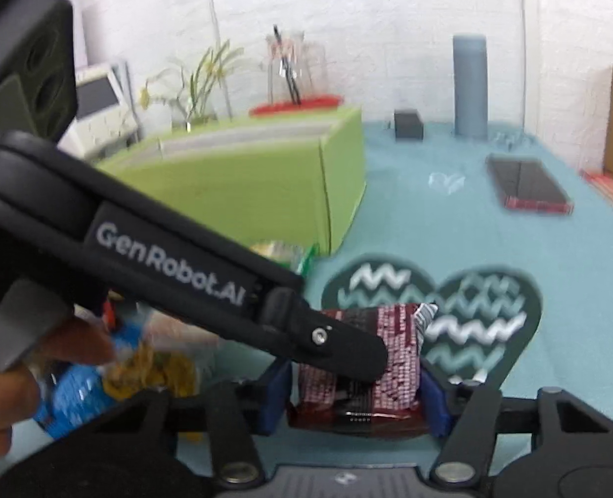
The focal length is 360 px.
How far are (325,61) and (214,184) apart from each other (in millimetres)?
505

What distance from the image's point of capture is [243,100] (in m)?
0.825

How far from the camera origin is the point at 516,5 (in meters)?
0.544

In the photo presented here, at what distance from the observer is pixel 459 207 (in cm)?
34.0

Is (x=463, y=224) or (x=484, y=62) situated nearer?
(x=463, y=224)

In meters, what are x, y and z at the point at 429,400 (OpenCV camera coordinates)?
(0.038, 0.047, 0.103)

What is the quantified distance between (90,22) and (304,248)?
105.7 cm

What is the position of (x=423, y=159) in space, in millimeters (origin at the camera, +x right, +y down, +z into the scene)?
(159, -125, 483)

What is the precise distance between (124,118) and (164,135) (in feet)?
1.727

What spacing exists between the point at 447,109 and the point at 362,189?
1.507 ft

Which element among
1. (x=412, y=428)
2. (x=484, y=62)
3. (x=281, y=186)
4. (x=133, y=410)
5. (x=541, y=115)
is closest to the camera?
(x=133, y=410)

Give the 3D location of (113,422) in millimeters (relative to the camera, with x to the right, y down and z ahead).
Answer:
(-46, 39, 70)

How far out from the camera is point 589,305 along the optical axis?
192mm

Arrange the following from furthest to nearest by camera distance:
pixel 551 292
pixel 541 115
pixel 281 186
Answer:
pixel 541 115 → pixel 281 186 → pixel 551 292

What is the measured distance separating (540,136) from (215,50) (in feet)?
2.533

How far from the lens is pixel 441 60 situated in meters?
0.661

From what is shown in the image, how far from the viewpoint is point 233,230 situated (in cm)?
30.5

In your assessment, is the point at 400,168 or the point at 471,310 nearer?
the point at 471,310

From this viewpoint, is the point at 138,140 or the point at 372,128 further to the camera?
the point at 138,140

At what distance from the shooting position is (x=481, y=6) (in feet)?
1.877

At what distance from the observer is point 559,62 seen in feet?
1.872

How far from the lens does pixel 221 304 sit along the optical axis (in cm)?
9.4
